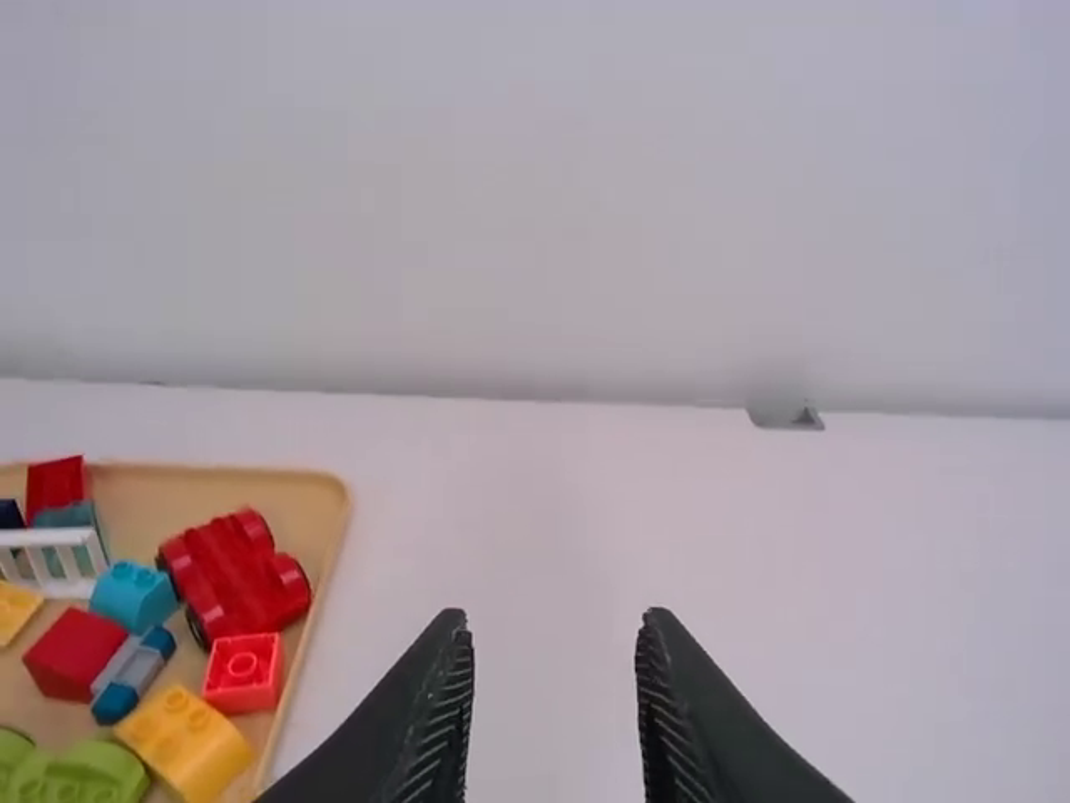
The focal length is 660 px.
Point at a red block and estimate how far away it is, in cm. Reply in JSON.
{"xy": [244, 673], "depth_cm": 32.1}
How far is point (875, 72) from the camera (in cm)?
47.3
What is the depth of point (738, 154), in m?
0.50
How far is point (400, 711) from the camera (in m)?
0.07
